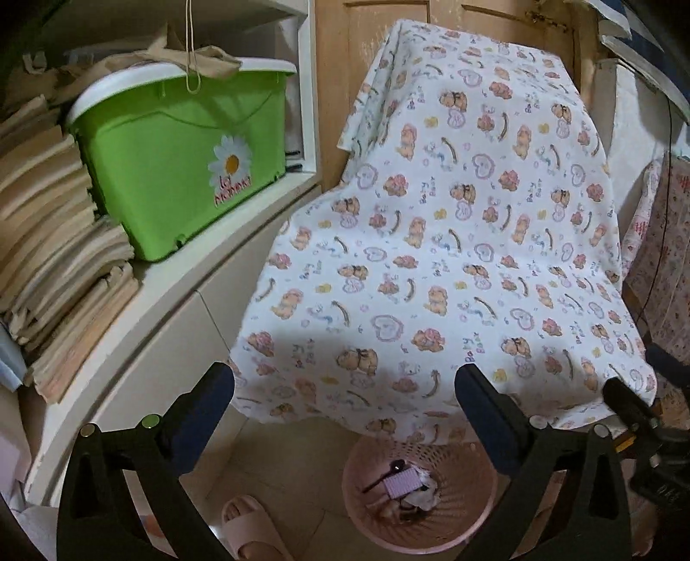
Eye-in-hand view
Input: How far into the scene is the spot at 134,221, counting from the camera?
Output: 26.3 centimetres.
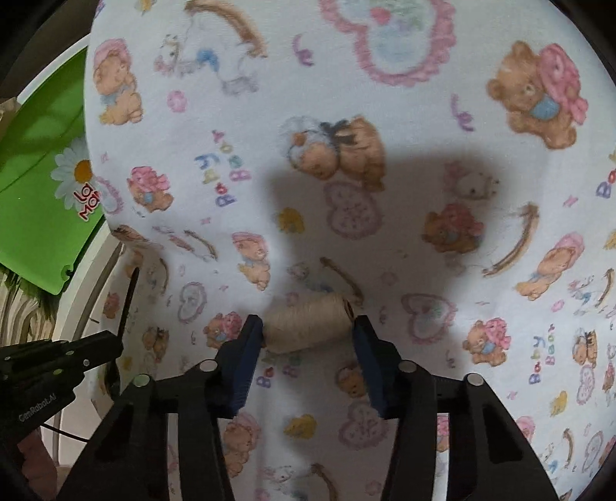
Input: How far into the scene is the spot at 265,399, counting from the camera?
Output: 12.0 centimetres.
